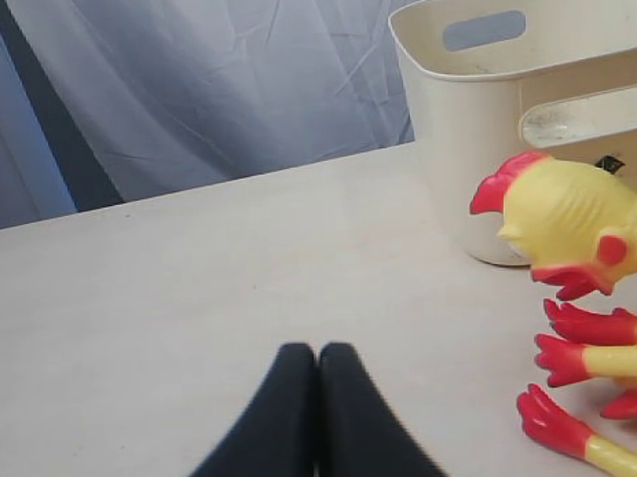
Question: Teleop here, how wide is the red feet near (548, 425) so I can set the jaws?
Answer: It's about 19 mm across.

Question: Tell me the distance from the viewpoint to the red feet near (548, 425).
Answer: Maybe 322 mm.

